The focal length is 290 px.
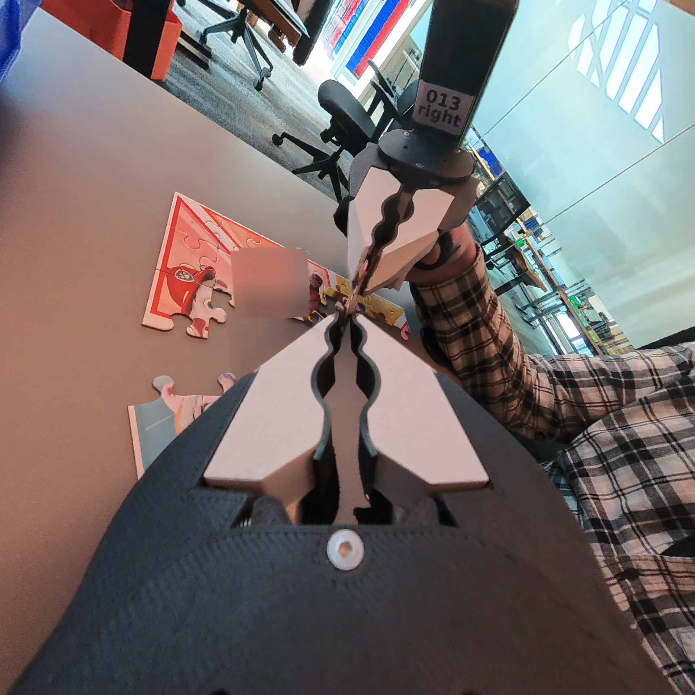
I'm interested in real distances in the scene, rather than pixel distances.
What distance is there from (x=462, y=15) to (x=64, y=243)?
0.791 feet

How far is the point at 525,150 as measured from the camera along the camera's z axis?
190.7 centimetres

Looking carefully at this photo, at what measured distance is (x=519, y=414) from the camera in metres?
0.410

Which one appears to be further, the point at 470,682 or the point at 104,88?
the point at 104,88

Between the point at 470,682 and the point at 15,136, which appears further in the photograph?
the point at 15,136

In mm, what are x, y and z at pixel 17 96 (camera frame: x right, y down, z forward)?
(-187, -142, 165)

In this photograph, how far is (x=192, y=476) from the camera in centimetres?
6.5

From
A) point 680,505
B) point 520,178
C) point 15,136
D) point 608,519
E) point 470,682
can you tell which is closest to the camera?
point 470,682

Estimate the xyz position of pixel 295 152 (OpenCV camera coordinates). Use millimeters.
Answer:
(-369, -1371, 2055)

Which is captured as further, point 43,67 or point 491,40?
point 43,67

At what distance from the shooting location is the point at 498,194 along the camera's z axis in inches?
96.89

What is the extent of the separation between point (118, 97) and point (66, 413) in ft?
0.792

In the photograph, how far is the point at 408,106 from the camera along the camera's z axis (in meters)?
1.598

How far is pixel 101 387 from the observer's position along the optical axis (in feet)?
0.425

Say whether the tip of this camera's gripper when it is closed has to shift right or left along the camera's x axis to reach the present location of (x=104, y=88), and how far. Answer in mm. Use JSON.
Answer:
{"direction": "left", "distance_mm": 176}

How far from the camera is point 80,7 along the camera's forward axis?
3.398ft

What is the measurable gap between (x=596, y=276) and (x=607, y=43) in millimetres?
1359

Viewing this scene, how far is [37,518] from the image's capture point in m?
0.100

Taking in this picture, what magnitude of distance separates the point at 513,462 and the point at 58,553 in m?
0.148

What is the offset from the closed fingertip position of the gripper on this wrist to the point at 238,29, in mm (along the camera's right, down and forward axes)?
(-745, -2157, 1838)

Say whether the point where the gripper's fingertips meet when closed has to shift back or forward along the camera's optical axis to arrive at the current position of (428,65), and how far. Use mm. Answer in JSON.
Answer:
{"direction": "forward", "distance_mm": 33}

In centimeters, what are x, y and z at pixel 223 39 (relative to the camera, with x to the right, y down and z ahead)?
(-90.9, -225.5, 213.8)

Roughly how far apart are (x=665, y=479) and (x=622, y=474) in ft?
0.111

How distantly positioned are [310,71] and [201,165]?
4260 millimetres

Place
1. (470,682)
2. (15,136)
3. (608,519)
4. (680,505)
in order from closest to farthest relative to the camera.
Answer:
(470,682) < (15,136) < (680,505) < (608,519)

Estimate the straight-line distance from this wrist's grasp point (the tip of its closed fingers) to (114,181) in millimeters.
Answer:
173

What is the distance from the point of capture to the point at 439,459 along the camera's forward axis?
0.223ft
